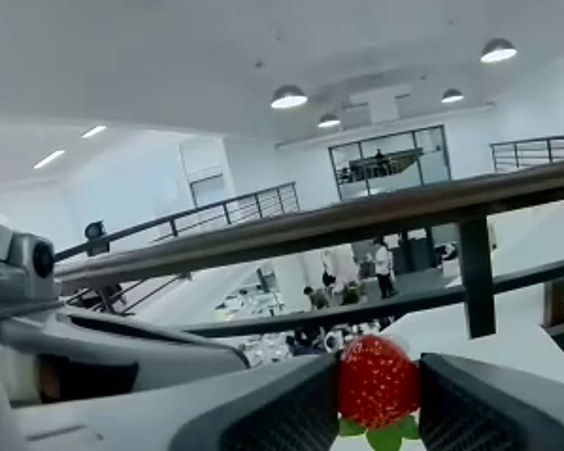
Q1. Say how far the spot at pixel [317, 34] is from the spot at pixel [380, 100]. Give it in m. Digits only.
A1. 2.17

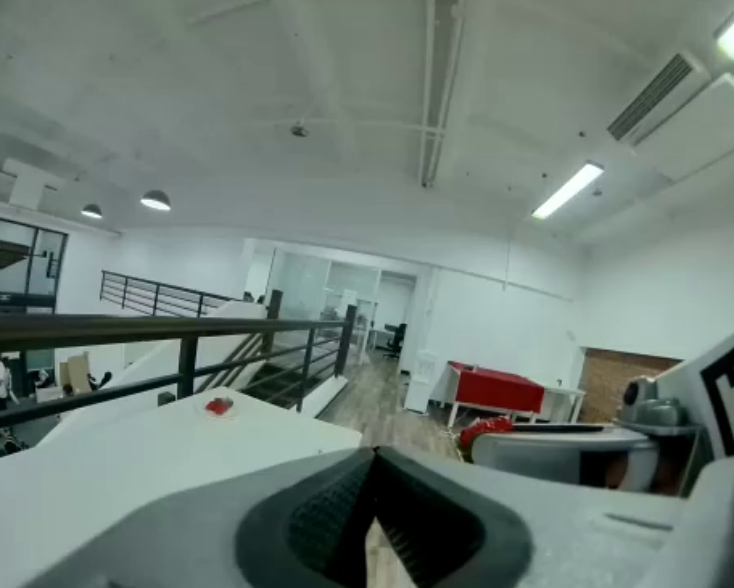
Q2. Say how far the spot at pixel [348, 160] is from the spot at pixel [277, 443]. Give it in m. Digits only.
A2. 4.10

